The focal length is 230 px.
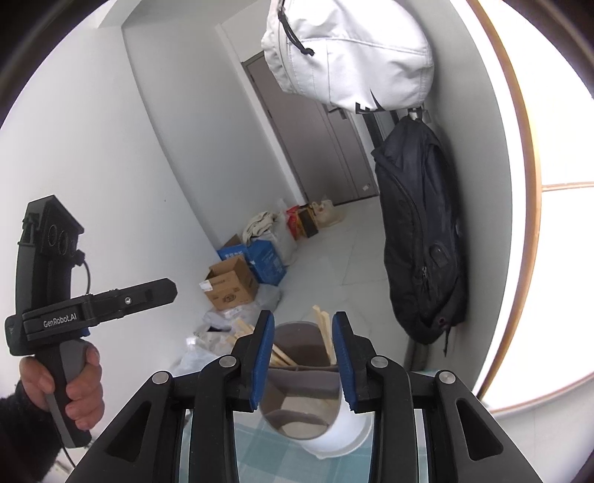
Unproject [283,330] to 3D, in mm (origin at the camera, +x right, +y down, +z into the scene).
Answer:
(-23, 85, 258)

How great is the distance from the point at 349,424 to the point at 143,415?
229 mm

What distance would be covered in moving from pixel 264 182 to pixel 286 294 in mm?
1227

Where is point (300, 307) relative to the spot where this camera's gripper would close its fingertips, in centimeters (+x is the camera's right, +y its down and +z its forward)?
(-2.0, 24.0, 113.0)

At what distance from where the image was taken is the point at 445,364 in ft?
1.97

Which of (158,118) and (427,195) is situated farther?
(158,118)

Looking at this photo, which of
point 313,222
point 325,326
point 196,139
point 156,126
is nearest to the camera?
point 325,326

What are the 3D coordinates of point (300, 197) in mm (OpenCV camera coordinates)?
(-36, -718, 2646)

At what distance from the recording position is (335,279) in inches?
53.46

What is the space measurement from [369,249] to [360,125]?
1384 mm

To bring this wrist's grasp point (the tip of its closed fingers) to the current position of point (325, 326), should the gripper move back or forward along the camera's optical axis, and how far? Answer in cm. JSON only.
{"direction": "forward", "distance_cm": 7.6}

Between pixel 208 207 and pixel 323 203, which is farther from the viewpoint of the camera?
pixel 323 203

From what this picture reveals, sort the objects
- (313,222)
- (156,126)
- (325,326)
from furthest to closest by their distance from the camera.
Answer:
(313,222) → (156,126) → (325,326)

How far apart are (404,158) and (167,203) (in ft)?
4.22

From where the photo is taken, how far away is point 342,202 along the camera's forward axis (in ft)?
8.44

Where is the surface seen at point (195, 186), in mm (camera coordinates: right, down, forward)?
(-737, -487, 1384)

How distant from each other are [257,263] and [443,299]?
1.18 m

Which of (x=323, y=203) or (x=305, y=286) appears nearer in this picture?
(x=305, y=286)

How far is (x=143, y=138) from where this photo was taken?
984 millimetres

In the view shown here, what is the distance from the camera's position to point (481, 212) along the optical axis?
0.22 m

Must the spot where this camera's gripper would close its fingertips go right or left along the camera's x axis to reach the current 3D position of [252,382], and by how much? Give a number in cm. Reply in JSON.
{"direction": "left", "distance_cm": 1.9}

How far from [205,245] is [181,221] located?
222 millimetres

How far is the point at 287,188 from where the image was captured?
2.53 m

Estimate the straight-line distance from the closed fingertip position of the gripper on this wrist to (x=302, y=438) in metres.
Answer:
0.17

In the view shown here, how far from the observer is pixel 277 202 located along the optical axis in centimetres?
228.8

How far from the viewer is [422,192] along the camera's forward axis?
0.965 feet

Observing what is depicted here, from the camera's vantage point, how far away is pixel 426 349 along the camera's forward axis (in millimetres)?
712
